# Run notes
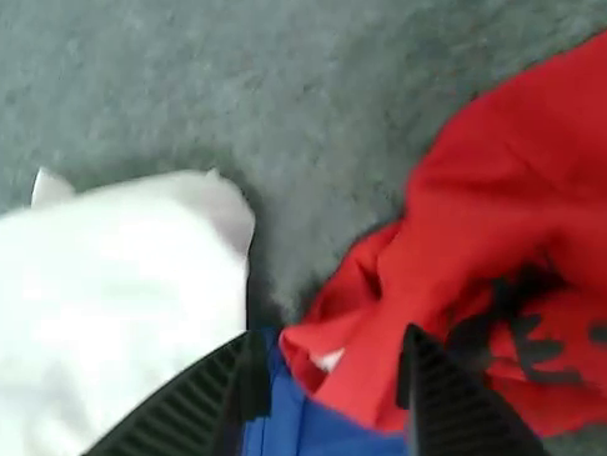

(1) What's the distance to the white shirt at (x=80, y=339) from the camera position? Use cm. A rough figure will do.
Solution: Its depth is about 24 centimeters.
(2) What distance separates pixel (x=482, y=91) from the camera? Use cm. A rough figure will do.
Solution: Maybe 28 centimeters.
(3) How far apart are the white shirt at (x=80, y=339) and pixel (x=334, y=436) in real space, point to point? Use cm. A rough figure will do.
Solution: roughly 12 centimeters
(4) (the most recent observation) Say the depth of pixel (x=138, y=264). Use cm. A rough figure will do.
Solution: Approximately 25 centimeters.
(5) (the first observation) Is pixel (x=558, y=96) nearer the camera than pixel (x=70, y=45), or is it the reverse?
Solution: It's pixel (x=558, y=96).
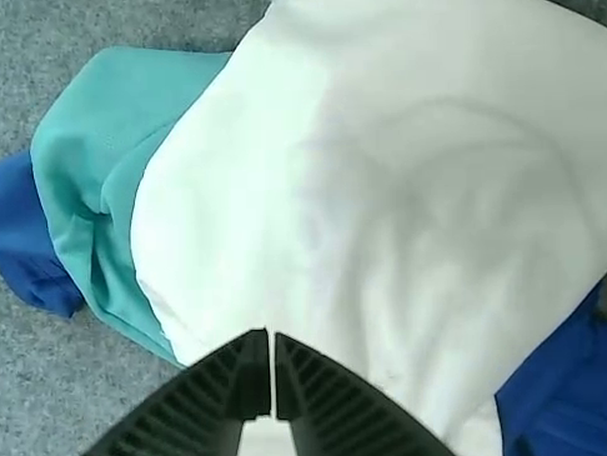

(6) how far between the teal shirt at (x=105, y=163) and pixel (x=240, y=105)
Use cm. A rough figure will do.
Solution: About 6 centimeters apart.
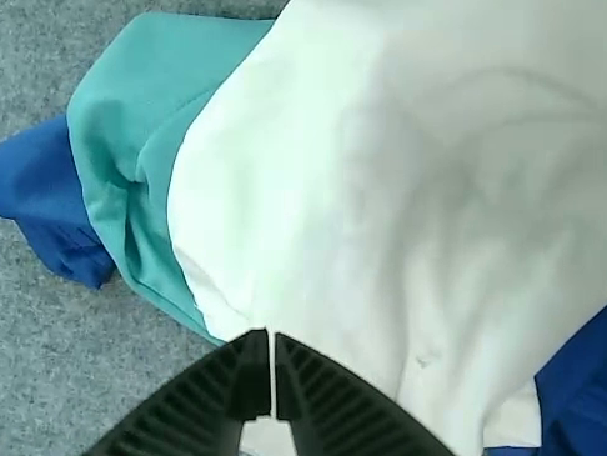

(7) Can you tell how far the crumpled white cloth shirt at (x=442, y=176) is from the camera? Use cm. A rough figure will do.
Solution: 19 centimeters from the camera.
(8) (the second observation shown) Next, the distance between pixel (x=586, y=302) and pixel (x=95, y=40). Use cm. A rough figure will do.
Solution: Best guess: 26 centimeters.
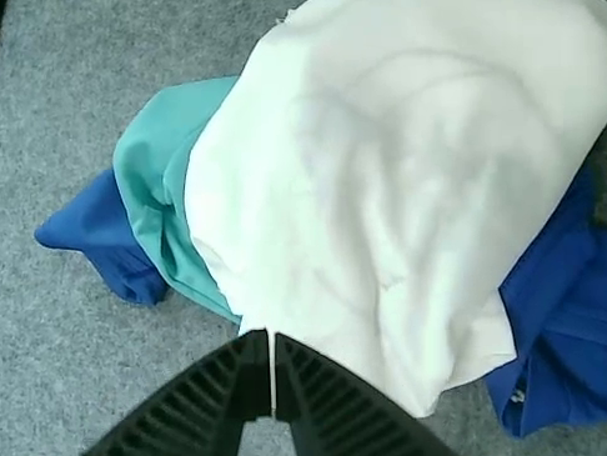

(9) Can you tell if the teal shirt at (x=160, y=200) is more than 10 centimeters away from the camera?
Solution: yes
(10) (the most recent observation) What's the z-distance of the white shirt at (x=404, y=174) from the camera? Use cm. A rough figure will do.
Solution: Approximately 25 centimeters.
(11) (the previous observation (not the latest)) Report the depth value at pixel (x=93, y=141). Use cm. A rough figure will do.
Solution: The depth is 23 centimeters.
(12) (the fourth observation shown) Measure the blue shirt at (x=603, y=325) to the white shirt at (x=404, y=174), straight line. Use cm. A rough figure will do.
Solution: 11 centimeters
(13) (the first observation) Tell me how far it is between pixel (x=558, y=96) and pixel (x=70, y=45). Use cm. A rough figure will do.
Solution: It's about 26 centimeters.
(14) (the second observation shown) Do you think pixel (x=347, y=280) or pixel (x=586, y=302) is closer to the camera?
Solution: Pixel (x=347, y=280) is closest.
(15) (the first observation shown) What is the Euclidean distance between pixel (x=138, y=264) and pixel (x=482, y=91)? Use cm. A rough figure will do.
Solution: approx 18 centimeters
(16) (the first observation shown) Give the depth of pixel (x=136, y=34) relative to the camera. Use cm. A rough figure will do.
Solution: Around 32 centimeters.
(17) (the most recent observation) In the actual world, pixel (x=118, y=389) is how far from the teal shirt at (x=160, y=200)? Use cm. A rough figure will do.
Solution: About 14 centimeters.
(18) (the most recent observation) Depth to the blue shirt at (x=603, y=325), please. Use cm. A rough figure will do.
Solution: 25 centimeters, roughly.
